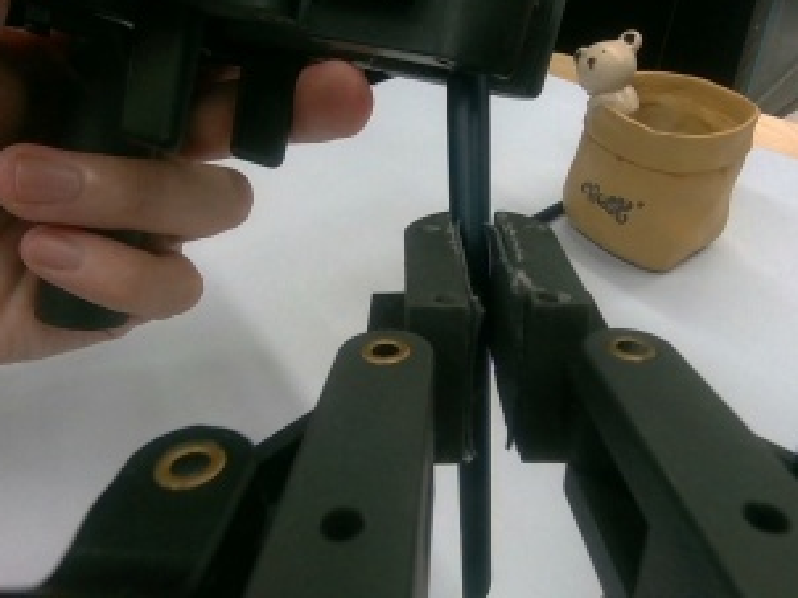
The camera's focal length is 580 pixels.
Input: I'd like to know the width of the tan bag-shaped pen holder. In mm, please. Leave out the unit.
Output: 74
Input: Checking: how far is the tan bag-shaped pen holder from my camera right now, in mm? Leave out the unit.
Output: 255
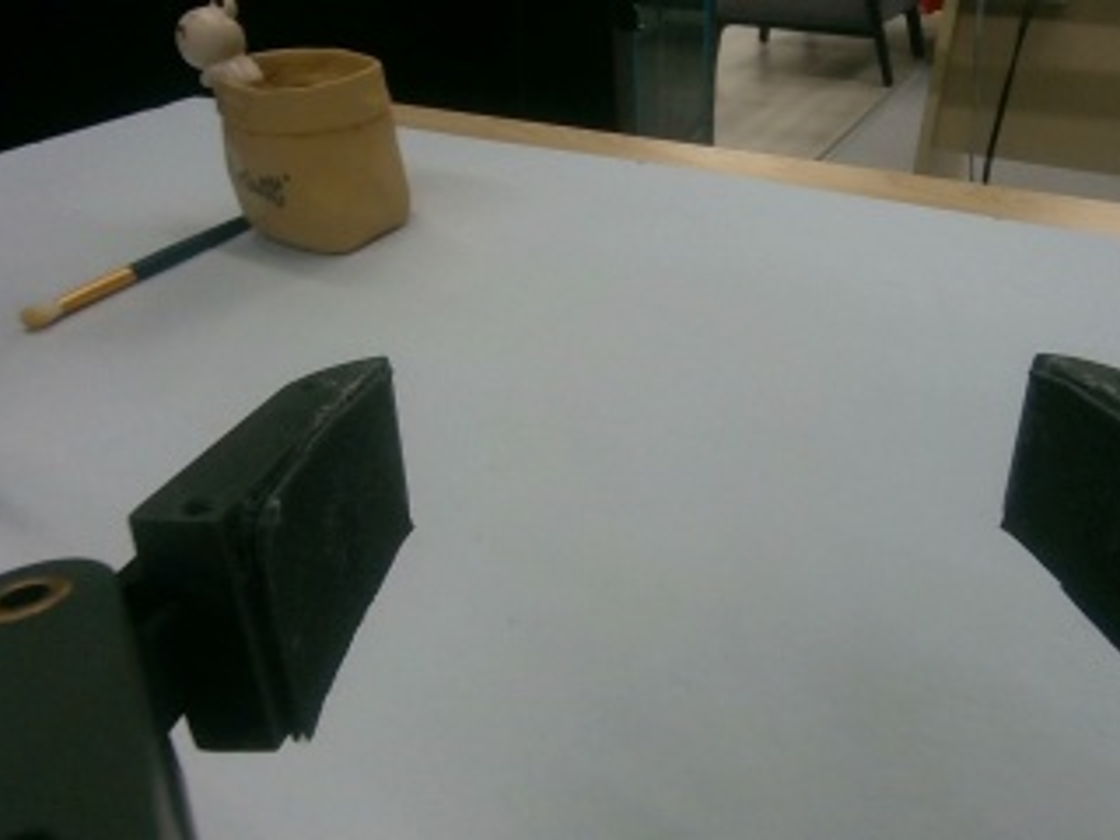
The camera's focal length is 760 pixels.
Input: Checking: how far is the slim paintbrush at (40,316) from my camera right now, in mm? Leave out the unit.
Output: 313
